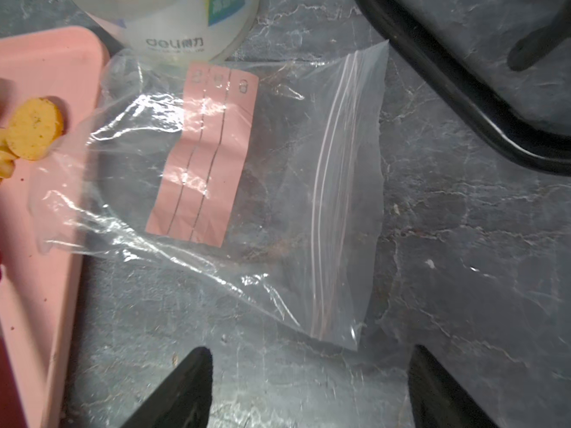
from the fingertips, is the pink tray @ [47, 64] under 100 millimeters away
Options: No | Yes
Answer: No
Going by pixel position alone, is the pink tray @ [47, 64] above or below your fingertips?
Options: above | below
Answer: above
